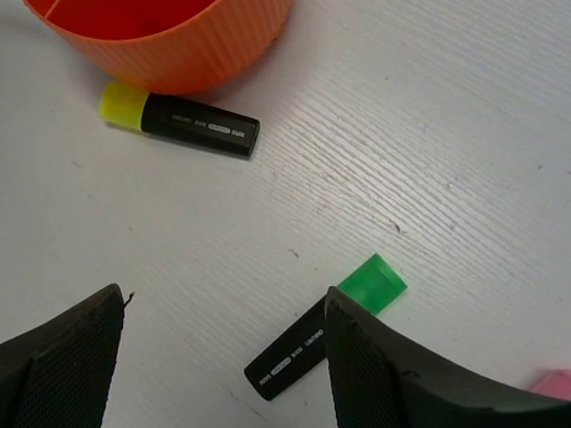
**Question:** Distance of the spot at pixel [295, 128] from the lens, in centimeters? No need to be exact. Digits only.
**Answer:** 31

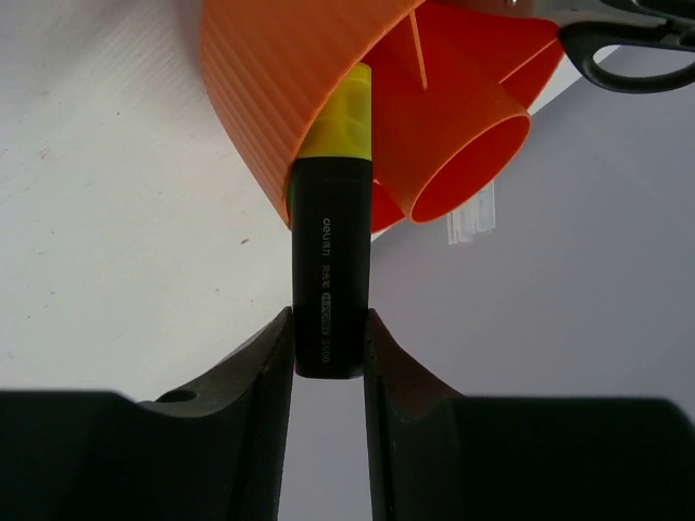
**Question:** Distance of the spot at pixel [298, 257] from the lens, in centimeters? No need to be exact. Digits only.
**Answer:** 14

